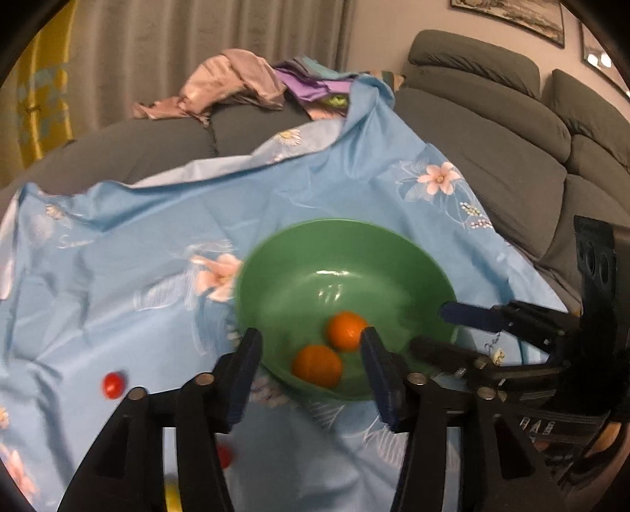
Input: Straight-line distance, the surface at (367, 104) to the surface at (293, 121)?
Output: About 20.4 cm
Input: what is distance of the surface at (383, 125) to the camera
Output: About 58.3 cm
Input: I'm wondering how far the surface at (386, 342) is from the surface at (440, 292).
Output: About 8.0 cm
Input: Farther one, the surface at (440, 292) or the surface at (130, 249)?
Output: The surface at (130, 249)
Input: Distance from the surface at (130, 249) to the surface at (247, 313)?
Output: About 28.5 cm
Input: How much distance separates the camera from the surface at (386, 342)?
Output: About 25.3 cm
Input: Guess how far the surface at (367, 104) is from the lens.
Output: About 52.3 cm
